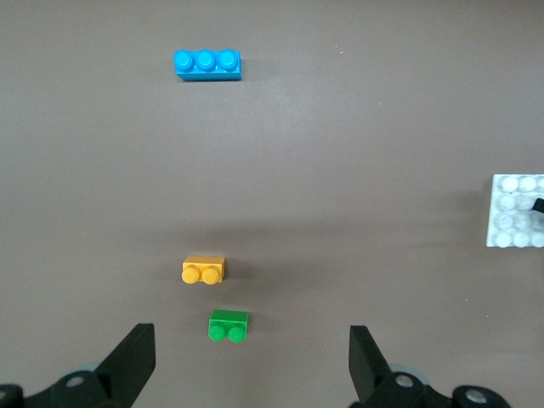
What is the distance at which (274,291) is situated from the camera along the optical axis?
1.901 ft

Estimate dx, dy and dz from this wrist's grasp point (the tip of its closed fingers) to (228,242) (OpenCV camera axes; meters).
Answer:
(-0.069, -0.003, 0.398)

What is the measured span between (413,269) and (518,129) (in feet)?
0.965

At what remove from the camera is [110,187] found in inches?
21.32

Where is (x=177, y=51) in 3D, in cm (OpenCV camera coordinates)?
(-13.9, -22.3, 46.6)

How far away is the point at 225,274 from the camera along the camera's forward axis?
57.1cm

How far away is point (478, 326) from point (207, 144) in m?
0.589

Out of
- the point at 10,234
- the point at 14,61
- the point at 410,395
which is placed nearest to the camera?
the point at 410,395

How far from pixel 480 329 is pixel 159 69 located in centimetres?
72.3

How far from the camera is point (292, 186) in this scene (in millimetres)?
552

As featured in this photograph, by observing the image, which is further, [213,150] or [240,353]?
[240,353]

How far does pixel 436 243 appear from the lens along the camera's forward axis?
57.6 cm

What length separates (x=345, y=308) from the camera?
0.589 m

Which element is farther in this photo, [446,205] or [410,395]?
[446,205]

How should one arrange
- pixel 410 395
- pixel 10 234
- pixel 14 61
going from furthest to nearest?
pixel 10 234 → pixel 14 61 → pixel 410 395

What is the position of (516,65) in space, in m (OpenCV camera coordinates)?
(0.395, -0.233, 0.534)

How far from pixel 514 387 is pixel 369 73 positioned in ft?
2.122

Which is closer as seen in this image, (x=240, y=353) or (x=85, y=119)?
(x=85, y=119)

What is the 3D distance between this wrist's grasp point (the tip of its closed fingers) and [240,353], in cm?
47.9

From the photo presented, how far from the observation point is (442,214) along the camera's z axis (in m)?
0.568

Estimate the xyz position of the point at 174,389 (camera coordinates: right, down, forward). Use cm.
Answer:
(-18.4, 33.6, 60.3)

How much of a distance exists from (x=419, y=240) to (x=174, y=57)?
0.491 meters

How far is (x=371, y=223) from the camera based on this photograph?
1.858ft

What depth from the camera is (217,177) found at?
54.5 cm

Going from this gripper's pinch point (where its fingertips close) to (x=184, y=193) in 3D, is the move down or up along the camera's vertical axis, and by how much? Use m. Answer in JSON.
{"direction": "up", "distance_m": 0.086}

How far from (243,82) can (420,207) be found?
364mm

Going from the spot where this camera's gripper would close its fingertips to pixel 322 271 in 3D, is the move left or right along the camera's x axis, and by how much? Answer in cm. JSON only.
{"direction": "right", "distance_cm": 9.4}
